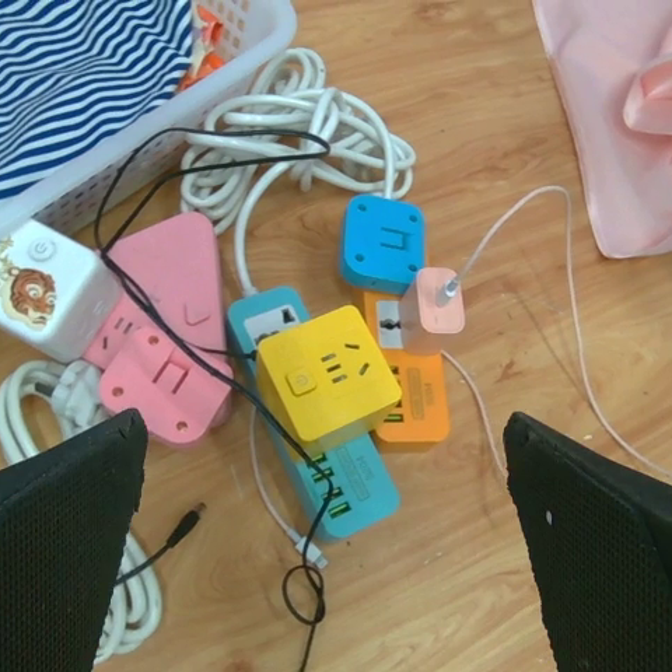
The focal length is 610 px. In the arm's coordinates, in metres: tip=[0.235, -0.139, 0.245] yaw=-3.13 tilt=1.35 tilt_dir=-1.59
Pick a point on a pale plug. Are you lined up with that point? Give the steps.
Pale plug: at (436, 300)
Going straight down, the gripper lands at: (260, 553)
Offset right in the picture ~ 0.090 m
Offset up in the picture ~ 0.136 m
Picture right, in the arm's axes = (cos(yaw), sin(yaw)) = (cos(-3.13), sin(-3.13)) = (-1.000, -0.012)
Picture up, in the arm's axes = (-sin(yaw), cos(yaw)) = (0.012, -1.000)
Move = offset right * picture right + offset up * picture up = 0.090 * (-1.000, -0.012) + 0.136 * (0.012, -1.000) = (-0.088, -0.137) m
Target = tip + move = (0.235, -0.139) + (-0.088, -0.137) = (0.147, -0.276) m
Distance to move = sqrt((-0.088)**2 + (-0.137)**2) = 0.163 m
Lined up (within 0.02 m)? 0.163 >= 0.02, so no
